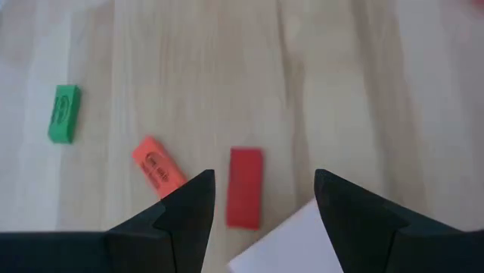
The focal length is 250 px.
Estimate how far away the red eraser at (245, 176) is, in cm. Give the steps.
Actual size: about 5.0 cm
Endpoints: (242, 228), (247, 147)
Size in pixels = sqrt((247 - 242)^2 + (228 - 147)^2) = 81 px
Distance = focal length * actual size / size in pixels = 250 * 5.0 / 81 = 15.4 cm
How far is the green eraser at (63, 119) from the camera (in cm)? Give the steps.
Actual size: about 4.9 cm
Endpoints: (59, 143), (70, 85)
Size in pixels = sqrt((70 - 59)^2 + (143 - 85)^2) = 59 px
Distance = focal length * actual size / size in pixels = 250 * 4.9 / 59 = 20.8 cm
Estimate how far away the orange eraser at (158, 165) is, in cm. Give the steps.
Actual size: about 2.2 cm
Endpoints: (144, 175), (170, 157)
Size in pixels = sqrt((170 - 144)^2 + (175 - 157)^2) = 32 px
Distance = focal length * actual size / size in pixels = 250 * 2.2 / 32 = 17.2 cm
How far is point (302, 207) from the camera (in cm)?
14.5
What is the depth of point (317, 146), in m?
0.149
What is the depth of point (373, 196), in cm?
7.7
